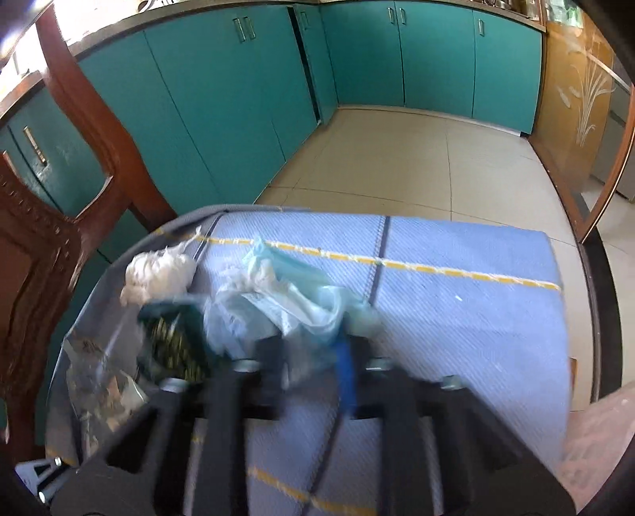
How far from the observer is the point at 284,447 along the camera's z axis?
0.106m

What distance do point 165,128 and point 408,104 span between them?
4.368 ft

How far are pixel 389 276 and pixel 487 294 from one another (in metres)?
0.071

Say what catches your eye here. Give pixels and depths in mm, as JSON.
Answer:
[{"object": "pale plastic bag", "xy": [286, 305], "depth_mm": 109}, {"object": "tiled floor", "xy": [397, 158], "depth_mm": 966}, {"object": "wad", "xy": [158, 273], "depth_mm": 162}]

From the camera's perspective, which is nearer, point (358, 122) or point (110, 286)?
point (110, 286)

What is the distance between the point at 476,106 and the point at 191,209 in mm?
1536

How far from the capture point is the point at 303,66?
903 millimetres

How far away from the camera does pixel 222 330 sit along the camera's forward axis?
114 millimetres

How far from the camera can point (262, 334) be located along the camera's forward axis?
11.5cm

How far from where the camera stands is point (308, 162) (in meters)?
1.050

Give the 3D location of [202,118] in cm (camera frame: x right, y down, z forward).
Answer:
(-31.1, -38.6, 54.6)

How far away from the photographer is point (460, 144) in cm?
96.8

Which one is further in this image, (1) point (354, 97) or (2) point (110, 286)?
(1) point (354, 97)

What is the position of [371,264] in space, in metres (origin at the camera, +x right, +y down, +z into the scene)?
(0.040, 0.005, 0.168)

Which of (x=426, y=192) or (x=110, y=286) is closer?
(x=110, y=286)

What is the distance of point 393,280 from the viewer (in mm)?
156

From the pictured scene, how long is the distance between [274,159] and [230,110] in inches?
12.25

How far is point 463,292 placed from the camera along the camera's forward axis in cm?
13.7
